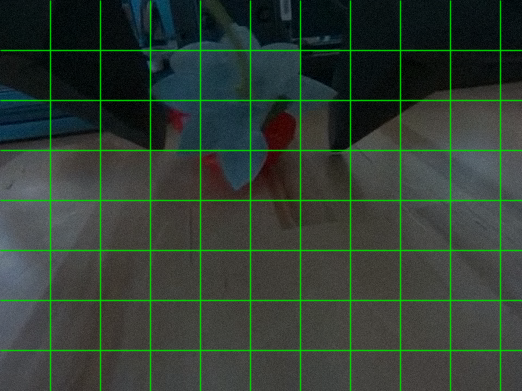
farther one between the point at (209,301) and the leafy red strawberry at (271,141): leafy red strawberry at (271,141)
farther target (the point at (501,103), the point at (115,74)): point at (501,103)
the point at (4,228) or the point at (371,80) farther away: point at (4,228)
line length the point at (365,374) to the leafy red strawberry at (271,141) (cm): 6.1
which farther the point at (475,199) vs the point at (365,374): point at (475,199)
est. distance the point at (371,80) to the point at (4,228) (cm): 9.1
